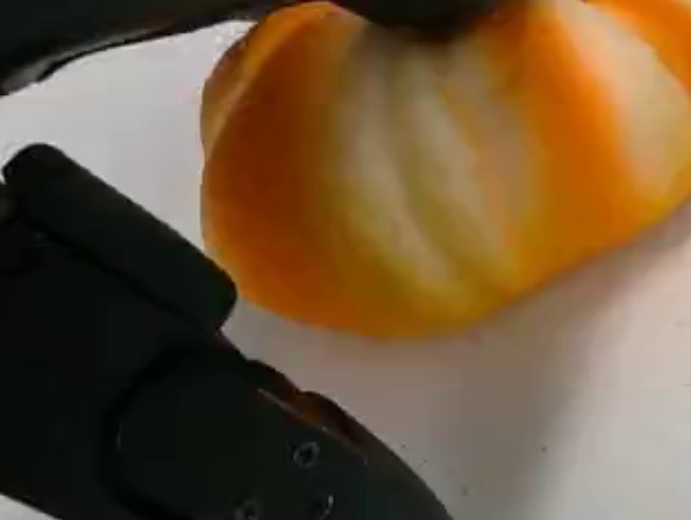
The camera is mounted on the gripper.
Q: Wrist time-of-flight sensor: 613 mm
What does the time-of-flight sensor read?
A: The time-of-flight sensor reads 613 mm.
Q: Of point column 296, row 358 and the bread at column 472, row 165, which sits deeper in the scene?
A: Between point column 296, row 358 and the bread at column 472, row 165, the greater distance from the camera belongs to point column 296, row 358.
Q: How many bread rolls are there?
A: One
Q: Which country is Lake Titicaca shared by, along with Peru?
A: Bolivia
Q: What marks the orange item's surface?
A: Pale, cream-coloured streaks
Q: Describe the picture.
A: A black robot gripper is close to a rounded, golden-orange item with pale streaks that looks like a bread roll, over a whitish surface.
